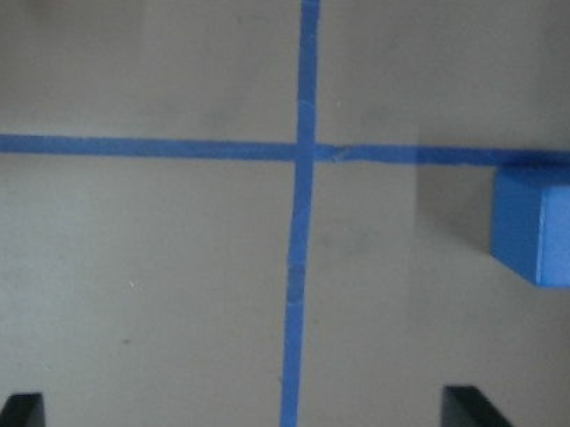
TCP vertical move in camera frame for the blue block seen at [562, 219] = up
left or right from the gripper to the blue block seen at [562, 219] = right
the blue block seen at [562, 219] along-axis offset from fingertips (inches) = 5.8
